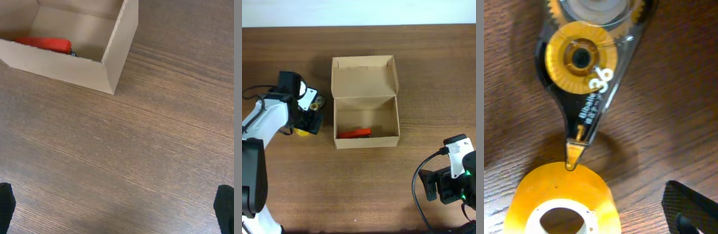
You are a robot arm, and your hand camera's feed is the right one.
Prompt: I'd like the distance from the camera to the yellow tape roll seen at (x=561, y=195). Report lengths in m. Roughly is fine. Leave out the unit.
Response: 0.09

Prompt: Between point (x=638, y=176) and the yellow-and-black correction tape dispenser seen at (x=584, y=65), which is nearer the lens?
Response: yellow-and-black correction tape dispenser seen at (x=584, y=65)

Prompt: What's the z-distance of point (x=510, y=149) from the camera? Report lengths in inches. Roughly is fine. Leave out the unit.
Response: 4

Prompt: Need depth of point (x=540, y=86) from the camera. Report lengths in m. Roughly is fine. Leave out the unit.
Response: 0.10

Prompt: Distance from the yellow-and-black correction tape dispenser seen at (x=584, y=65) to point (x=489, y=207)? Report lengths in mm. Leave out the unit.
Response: 90

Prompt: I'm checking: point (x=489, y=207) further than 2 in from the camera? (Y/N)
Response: Y.

